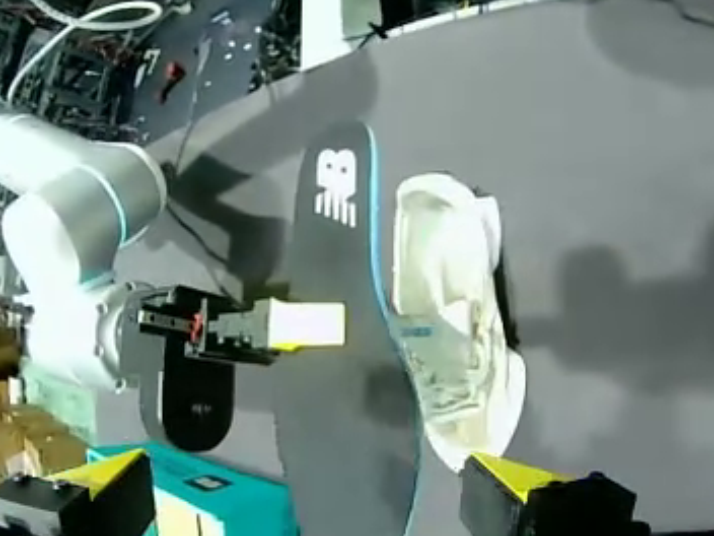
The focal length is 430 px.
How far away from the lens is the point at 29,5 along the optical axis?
1640mm

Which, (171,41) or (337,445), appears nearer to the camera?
(337,445)

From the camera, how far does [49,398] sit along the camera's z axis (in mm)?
2659

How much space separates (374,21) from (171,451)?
3.119 ft

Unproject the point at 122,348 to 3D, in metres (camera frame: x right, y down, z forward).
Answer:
(-0.175, 0.058, 0.284)

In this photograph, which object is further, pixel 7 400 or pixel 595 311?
pixel 7 400

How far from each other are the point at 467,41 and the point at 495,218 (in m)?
0.240

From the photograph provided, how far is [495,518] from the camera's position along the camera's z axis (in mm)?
85

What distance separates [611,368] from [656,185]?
0.188m

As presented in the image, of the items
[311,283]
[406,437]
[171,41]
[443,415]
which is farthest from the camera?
[171,41]

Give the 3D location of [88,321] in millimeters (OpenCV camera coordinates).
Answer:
(-217, 40, 298)

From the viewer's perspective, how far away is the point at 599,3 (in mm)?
393

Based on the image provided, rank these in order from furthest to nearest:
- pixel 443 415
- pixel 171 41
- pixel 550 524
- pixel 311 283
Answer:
pixel 171 41 → pixel 443 415 → pixel 311 283 → pixel 550 524

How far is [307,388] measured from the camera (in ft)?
0.750

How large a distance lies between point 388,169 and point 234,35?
1.905 m

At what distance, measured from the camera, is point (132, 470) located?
8.5cm

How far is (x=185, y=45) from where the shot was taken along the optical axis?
2.173 m

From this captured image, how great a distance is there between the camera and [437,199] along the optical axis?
1.240ft

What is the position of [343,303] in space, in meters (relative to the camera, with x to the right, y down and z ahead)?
(-0.007, 0.019, 0.230)

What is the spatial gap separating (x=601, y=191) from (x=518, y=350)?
0.607 feet

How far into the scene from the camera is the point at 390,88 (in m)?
0.531

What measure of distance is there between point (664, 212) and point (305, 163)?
34.8 centimetres

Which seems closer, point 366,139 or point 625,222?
point 366,139
